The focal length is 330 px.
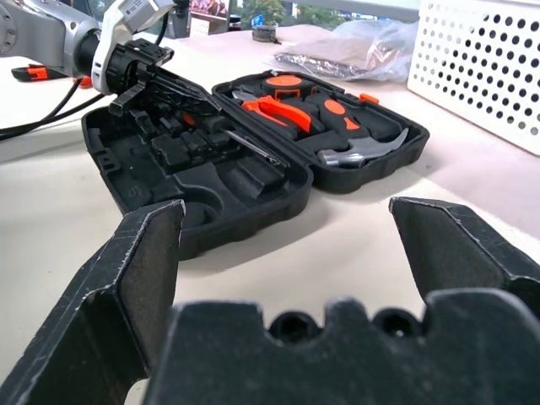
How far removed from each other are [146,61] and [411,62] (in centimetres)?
39.1

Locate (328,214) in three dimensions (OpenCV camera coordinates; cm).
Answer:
(4.9, 1.3, 26.3)

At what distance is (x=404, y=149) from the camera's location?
299 mm

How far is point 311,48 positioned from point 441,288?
1.960 ft

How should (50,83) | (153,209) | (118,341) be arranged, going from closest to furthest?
(118,341) < (153,209) < (50,83)

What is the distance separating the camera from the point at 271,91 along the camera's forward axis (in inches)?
16.23

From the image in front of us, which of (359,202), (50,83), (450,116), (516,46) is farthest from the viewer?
(50,83)

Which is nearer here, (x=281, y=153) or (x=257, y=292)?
(x=257, y=292)

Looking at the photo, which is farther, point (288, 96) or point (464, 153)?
point (288, 96)

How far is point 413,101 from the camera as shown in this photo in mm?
462

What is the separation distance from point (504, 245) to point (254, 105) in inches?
13.28

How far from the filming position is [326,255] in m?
0.23

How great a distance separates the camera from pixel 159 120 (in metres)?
0.36

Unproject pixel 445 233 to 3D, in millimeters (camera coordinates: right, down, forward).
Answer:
(40, 8, 75)

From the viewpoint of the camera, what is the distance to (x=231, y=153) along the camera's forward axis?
1.024 feet

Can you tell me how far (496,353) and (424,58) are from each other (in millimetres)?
498

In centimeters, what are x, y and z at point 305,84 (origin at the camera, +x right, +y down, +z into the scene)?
(5.0, -14.1, 41.6)

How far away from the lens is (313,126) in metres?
0.34

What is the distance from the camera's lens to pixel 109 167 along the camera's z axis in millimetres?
270

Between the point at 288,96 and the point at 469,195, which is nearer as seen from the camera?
the point at 469,195

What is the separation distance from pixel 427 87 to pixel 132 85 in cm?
37.9

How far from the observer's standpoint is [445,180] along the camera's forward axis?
0.999 ft
